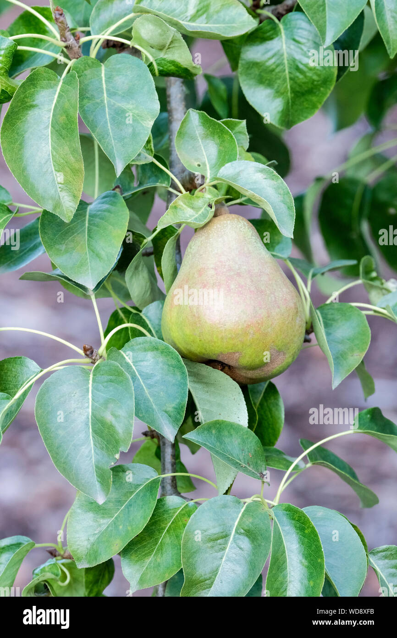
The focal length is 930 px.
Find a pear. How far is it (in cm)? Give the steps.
Pixel: (234, 304)
Edge pixels: (206, 224), (261, 380)
Size in the image = √((261 - 206)² + (380 - 224)²) = 165 px
Physical size ≈ 9.7 cm
Distance = focal length · physical size / size in the image = 930 · 9.7 / 165 = 54.7 cm
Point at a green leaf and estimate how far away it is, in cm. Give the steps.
Pixel: (86, 423)
Edge pixels: (85, 494), (86, 370)
Size in the image = √((86 - 85)² + (494 - 370)²) = 124 px
Physical size ≈ 6.9 cm
Distance = focal length · physical size / size in the image = 930 · 6.9 / 124 = 51.8 cm
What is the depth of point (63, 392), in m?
0.531
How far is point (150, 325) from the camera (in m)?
0.609
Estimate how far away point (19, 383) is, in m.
0.574
